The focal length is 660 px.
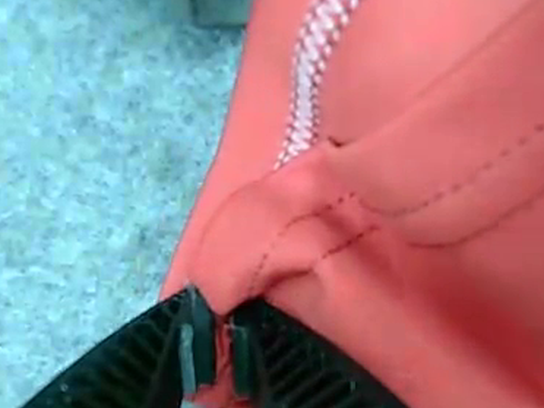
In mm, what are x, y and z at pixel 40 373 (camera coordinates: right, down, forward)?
(-42, 31, 121)

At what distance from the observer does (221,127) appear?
0.115 metres

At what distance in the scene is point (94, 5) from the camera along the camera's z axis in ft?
0.358

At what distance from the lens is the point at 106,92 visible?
11.2cm

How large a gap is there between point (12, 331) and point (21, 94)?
4.2 cm

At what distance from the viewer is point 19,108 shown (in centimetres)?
11.1

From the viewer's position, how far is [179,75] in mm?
112

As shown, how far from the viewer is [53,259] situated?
0.117m

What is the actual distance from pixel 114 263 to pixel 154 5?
0.045m

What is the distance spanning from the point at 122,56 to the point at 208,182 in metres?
0.026

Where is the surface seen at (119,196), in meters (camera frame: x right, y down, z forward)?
(-0.027, -0.001, 0.116)

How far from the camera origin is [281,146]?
0.362 ft

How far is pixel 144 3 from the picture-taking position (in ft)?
0.360

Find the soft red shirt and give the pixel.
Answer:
(499,192)
